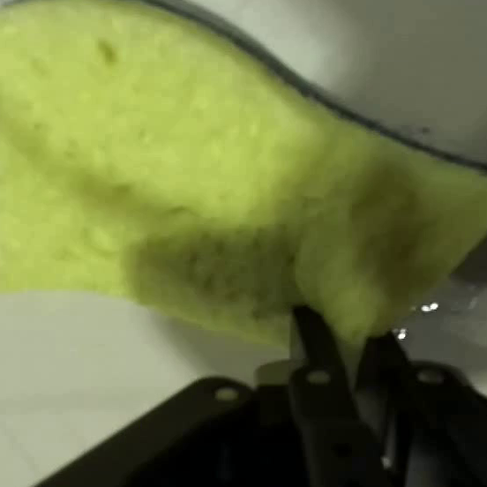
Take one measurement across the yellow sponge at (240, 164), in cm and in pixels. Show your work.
Actual size ≈ 7.2 cm
Opposite edges: (204, 328), (265, 51)
Apparent size = √((265 - 204)² + (328 - 51)²) = 284 px
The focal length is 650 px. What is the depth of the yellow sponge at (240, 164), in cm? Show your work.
Depth = focal length · actual size / apparent size = 650 · 7.2 / 284 = 16.5 cm
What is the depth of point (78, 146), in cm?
16.0
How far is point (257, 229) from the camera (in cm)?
15.8
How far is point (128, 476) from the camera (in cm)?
9.7
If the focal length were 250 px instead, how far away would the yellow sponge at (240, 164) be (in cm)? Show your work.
Depth = focal length · actual size / apparent size = 250 · 7.2 / 284 = 6.3 cm
